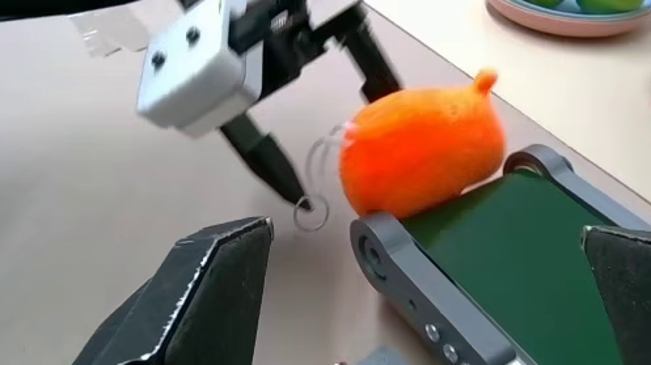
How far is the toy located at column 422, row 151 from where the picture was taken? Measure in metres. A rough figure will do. The toy located at column 422, row 151 sits about 0.24 metres away.
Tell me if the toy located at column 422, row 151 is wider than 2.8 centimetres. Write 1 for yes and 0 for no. 1
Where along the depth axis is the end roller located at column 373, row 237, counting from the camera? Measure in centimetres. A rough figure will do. Roughly 23 centimetres.
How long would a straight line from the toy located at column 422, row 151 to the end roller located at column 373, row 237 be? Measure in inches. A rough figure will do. approx 2 inches
